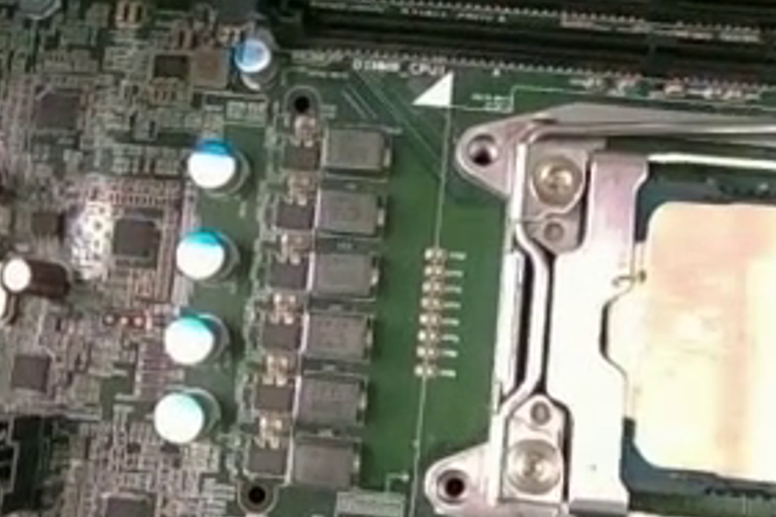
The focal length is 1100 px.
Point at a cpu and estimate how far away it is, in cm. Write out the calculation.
Pixel: (766, 341)
Edges: (745, 478), (772, 206)
Span in pixels = √((772 - 745)² + (478 - 206)²) = 273 px
Physical span ≈ 4.4 cm
Depth = focal length · physical span / span in pixels = 1100 · 4.4 / 273 = 17.7 cm
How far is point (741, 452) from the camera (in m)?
0.172
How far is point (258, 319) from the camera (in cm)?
18.6
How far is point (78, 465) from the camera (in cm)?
18.3
